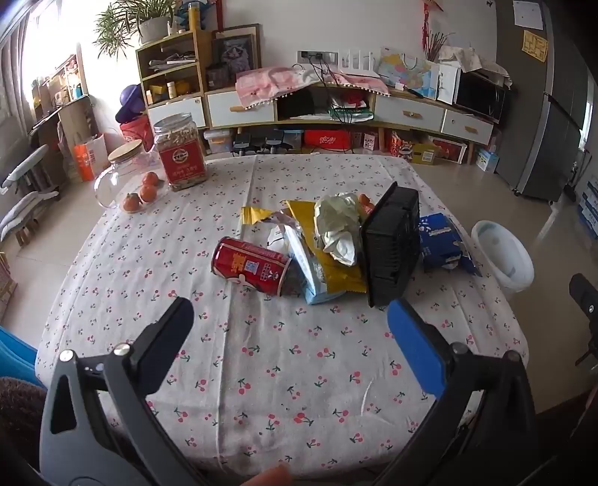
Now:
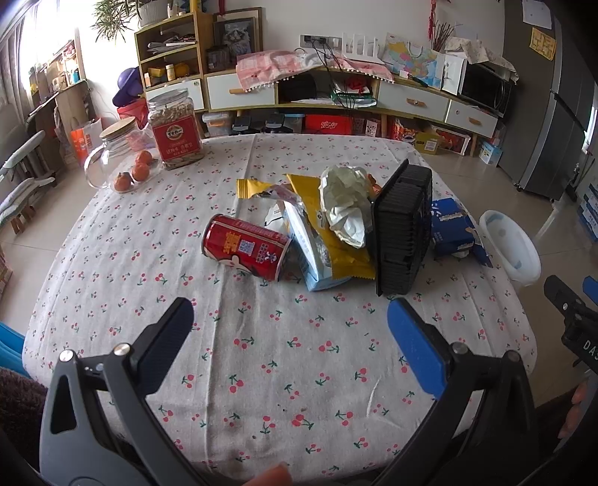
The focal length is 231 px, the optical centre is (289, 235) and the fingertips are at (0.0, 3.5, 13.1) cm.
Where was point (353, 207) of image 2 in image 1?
[344, 231]
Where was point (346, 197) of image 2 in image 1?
[338, 223]
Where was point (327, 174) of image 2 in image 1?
[320, 204]
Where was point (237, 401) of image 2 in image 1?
[245, 401]
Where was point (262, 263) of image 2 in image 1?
[266, 280]
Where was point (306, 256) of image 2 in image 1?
[304, 273]
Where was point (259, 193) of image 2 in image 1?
[261, 220]
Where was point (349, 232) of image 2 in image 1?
[341, 252]
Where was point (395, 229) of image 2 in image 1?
[382, 249]
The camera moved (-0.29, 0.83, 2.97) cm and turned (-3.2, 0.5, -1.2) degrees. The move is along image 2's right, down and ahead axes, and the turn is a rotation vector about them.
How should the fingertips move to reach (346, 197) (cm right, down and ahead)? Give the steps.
Match in image 1: (338, 223)
Lens distortion: small
With the camera's turn undone = (338, 223) rotated by (3.2, -0.5, 1.2) degrees = (336, 211)
Parallax in y = 211 - 197 = 14 px
Pixels from centre = 211 - 235 = -24 px
Depth = (focal length * move down - pixels from centre * move ahead) / parallax = (231 * 0.83 - (-24) * 2.97) / 14 = (191.73 - (-71.28)) / 14 = 263.01 / 14 = 18.8 cm
Right of the camera ~ 4.8 cm
Down from the camera ~ -3.1 cm
Offset = (right, down, depth) - fingertips = (4.8, -3.1, 18.8) - (0.0, 3.5, 13.1) = (4.8, -6.6, 5.7) cm
Between the fingers? no
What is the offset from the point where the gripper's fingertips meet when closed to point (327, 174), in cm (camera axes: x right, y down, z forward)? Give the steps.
Match in image 1: (320, 204)
Lens distortion: too large to triangulate
Estimated depth ~ 16.9 cm
Right of the camera ~ 2.9 cm
Down from the camera ~ -4.6 cm
Offset = (right, down, depth) - fingertips = (2.9, -4.6, 16.9) - (0.0, 3.5, 13.1) = (2.9, -8.1, 3.8) cm
Between the fingers? no
